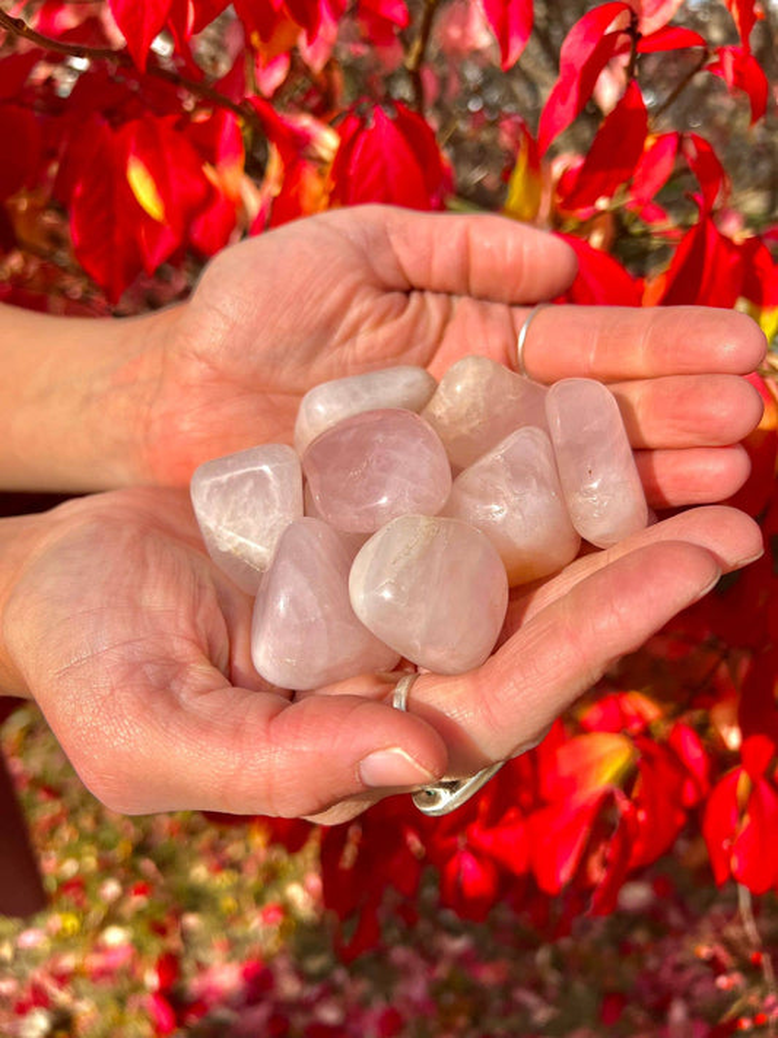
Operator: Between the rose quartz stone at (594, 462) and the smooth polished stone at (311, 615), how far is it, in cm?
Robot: 8.9 centimeters
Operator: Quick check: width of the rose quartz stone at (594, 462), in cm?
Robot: 2.1 centimeters
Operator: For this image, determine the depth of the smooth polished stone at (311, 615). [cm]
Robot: 41.5 centimeters
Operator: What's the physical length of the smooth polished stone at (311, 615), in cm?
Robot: 4.4 centimeters
